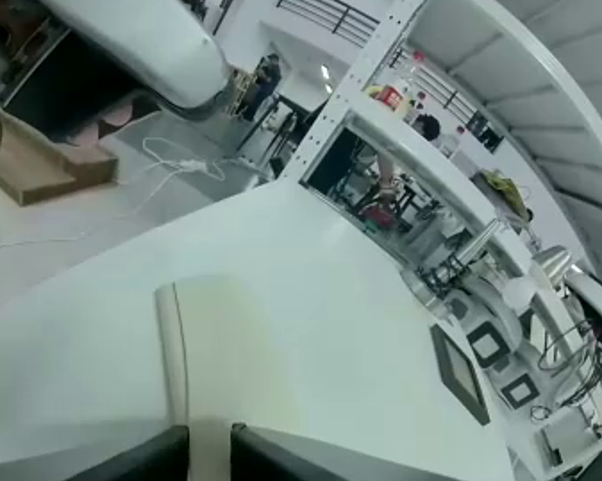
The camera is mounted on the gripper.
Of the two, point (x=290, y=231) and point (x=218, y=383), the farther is point (x=290, y=231).
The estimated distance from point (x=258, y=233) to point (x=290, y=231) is 0.078 m.
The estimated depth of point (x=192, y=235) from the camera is 0.229 m.
